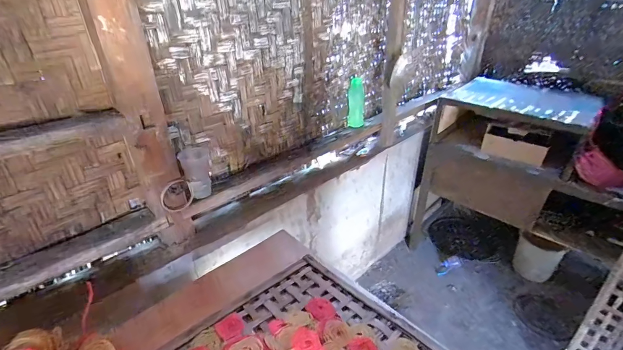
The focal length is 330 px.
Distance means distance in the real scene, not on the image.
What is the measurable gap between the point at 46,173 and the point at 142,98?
0.274 metres

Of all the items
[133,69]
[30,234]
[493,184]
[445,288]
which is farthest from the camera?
[445,288]

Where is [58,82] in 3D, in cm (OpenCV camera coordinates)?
(-51.1, -18.6, 65.9)

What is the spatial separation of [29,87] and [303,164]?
0.838m

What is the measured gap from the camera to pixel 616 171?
1064 millimetres

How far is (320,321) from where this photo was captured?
740 mm

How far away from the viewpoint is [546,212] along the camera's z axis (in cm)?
136.3

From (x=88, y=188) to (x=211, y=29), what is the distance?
496 millimetres

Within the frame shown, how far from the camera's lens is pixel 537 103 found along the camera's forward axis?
5.156 ft

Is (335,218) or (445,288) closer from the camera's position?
(335,218)

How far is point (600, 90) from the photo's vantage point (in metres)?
1.415

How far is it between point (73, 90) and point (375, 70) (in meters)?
1.104

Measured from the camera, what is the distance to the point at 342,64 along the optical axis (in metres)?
1.210

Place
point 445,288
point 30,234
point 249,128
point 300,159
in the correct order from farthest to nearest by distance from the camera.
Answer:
point 445,288 > point 300,159 > point 249,128 > point 30,234

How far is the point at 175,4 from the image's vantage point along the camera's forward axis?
0.748 metres

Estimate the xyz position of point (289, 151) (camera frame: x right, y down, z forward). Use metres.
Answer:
(-0.079, -0.087, 1.195)

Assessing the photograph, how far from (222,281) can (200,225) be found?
0.594 feet

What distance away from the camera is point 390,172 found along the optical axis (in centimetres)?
157.1

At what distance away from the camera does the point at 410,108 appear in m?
1.696

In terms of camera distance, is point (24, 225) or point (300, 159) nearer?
point (24, 225)

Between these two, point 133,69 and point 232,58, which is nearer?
point 133,69

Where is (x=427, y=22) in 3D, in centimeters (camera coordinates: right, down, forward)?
(56.0, -73.3, 156.4)

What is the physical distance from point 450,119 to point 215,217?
1.201 metres
